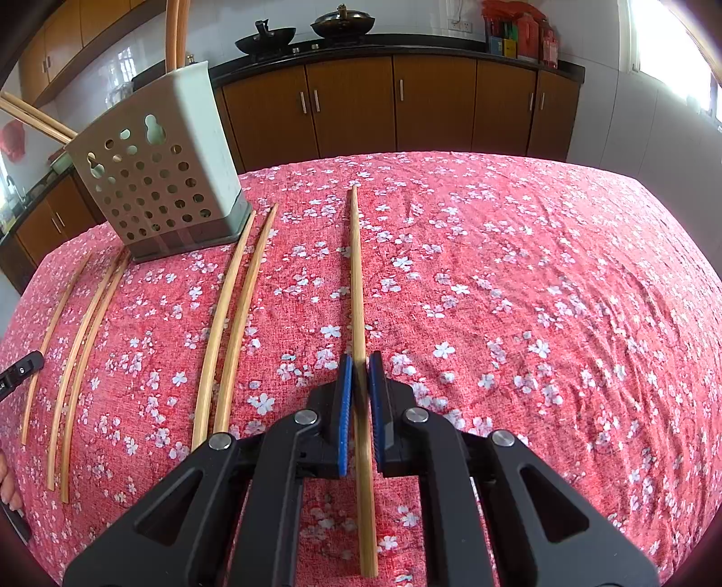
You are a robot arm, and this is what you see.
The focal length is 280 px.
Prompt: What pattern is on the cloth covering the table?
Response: Small white flowers

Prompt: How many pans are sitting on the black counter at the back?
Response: There are two pans on the back counter.

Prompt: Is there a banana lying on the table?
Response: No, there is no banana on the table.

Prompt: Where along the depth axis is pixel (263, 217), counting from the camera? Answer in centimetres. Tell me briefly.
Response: Looking through the camera, pixel (263, 217) is about 22.6 cm away.

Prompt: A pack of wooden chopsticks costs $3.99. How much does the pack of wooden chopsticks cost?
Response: $3.99

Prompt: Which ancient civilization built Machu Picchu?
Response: Machu Picchu was built by the Inca.

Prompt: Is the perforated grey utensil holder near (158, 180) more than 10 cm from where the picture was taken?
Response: Yes.

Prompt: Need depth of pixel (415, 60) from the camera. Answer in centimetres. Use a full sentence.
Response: In this image, the depth of pixel (415, 60) is roughly 89.9 cm.

